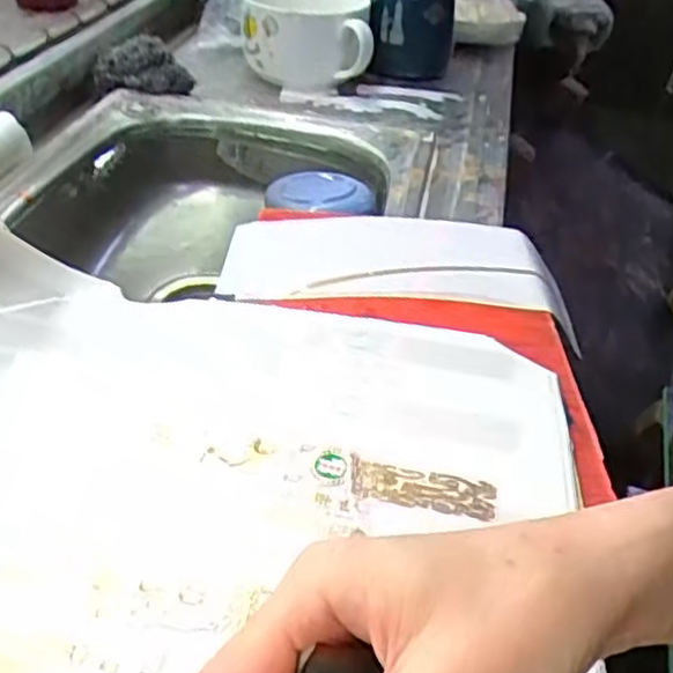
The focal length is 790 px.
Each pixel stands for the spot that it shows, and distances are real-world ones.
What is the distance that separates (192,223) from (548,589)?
616 millimetres

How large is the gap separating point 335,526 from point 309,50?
631mm

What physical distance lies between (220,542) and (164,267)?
1.292 ft

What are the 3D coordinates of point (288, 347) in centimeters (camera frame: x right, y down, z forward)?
(-2.9, 0.7, 48.3)

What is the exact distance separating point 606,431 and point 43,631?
136.5 centimetres

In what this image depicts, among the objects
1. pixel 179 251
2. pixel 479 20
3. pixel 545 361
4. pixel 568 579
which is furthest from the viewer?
pixel 479 20

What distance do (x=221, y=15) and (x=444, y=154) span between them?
370mm

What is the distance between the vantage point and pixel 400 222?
2.082ft

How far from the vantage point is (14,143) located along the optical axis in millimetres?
673

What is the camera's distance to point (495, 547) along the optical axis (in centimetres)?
22.2

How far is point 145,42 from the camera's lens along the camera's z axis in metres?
0.825

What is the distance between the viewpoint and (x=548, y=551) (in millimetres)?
220

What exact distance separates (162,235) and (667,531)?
23.18 inches

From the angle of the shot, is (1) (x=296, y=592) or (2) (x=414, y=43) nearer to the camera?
(1) (x=296, y=592)

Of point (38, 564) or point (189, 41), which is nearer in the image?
point (38, 564)

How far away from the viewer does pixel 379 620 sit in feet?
0.693

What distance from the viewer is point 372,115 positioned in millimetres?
852

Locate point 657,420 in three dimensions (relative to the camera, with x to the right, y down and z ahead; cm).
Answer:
(56.4, 14.7, 137.7)

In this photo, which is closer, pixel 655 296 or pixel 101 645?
pixel 101 645

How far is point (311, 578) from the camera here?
0.218 meters

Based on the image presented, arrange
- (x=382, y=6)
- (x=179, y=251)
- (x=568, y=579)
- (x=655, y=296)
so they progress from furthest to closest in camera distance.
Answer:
(x=655, y=296) → (x=382, y=6) → (x=179, y=251) → (x=568, y=579)

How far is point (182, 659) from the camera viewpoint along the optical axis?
32.0 cm

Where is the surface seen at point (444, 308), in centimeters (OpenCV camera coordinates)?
(7.6, -2.0, 55.2)
